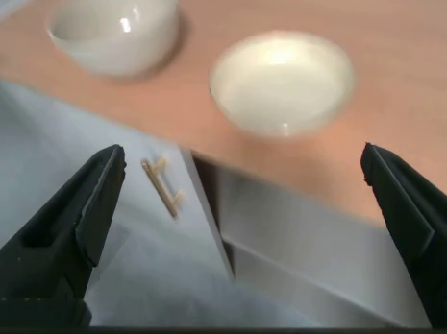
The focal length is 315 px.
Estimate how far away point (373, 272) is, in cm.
54.6
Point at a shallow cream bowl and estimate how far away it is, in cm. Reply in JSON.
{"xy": [281, 80], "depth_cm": 36.6}
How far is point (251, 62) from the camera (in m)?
0.386
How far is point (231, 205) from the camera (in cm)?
67.1
